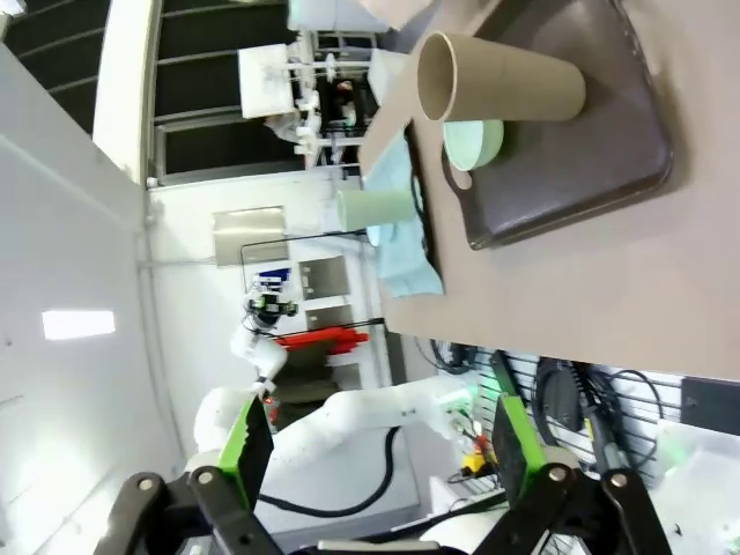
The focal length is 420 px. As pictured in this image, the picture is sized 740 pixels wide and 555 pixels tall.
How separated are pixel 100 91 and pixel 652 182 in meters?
4.892

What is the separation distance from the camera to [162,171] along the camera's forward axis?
399.2cm

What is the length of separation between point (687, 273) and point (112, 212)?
12.394 feet

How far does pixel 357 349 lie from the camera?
14.891ft

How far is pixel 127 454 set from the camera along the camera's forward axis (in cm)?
275.7

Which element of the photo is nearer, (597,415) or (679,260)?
(679,260)

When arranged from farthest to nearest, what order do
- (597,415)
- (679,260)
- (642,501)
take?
(597,415), (679,260), (642,501)

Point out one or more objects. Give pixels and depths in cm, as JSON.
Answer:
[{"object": "tan tumbler", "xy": [503, 79], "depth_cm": 32.1}]

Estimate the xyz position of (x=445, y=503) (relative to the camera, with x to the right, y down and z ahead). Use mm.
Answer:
(220, 682, 1193)

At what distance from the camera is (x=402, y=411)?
103.4 centimetres

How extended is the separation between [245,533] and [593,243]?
1.409ft

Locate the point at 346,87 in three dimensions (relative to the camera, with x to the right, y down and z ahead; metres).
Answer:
(-0.230, -1.557, 3.011)

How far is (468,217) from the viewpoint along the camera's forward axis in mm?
633

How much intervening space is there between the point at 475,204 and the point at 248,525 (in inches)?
23.88

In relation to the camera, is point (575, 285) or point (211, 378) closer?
point (575, 285)

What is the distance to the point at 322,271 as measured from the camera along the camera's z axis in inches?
178.76

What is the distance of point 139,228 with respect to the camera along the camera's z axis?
12.344 ft

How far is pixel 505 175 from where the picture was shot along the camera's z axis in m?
0.537
